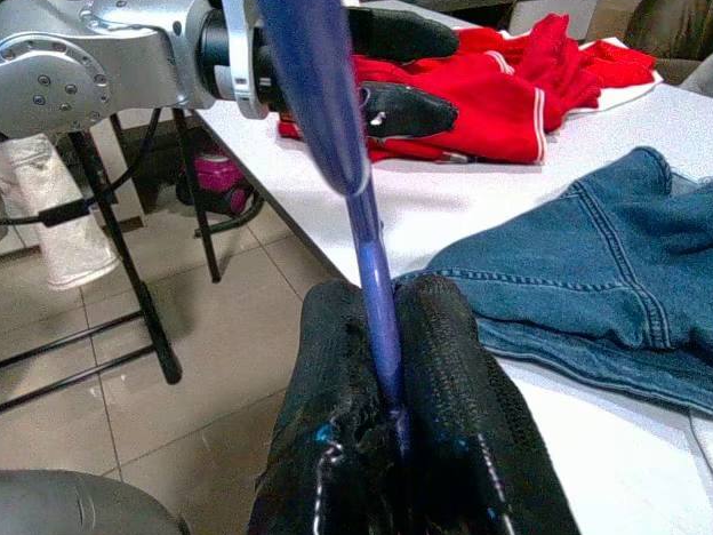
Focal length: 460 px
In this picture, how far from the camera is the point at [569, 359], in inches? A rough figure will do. About 11 inches from the camera.
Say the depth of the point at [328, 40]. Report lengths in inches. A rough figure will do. 2 inches.
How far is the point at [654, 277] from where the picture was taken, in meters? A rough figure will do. Around 0.32 meters.
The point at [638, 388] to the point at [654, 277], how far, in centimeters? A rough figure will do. Looks like 10 centimeters.
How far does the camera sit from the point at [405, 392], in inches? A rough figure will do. The point at [405, 392] sits about 3 inches away.
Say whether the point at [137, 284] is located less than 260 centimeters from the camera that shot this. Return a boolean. True
